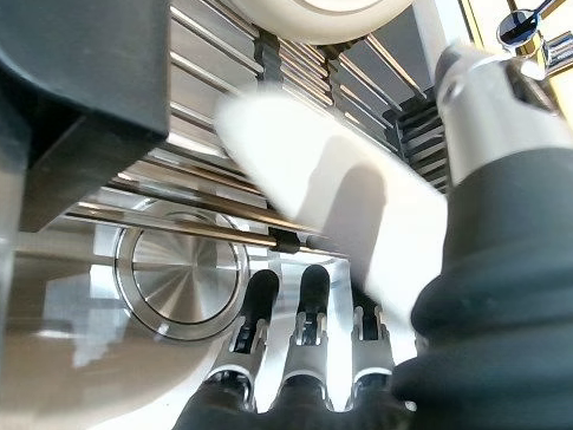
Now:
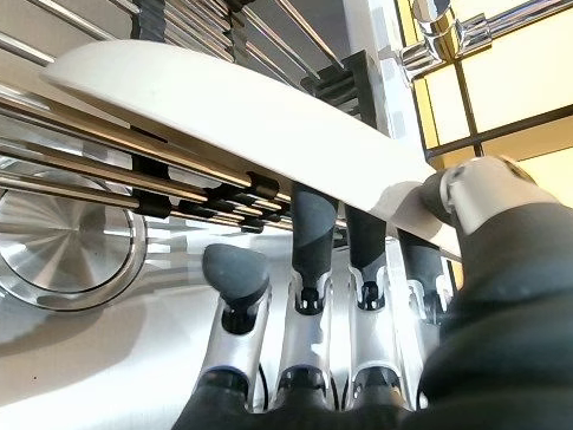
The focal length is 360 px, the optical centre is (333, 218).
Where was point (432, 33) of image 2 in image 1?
[519, 56]
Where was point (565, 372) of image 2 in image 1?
on the gripper
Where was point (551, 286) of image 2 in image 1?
on the gripper
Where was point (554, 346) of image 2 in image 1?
on the gripper
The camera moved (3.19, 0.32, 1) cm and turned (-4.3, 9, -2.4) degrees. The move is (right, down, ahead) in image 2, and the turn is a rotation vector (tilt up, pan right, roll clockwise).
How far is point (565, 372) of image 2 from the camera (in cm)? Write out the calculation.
Same point in image 1: it moves with the camera, so can't triangulate
Depth by eye ≈ 4.2 cm
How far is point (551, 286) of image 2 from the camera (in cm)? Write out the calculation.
Same point in image 1: it moves with the camera, so can't triangulate
Depth by eye ≈ 4.7 cm
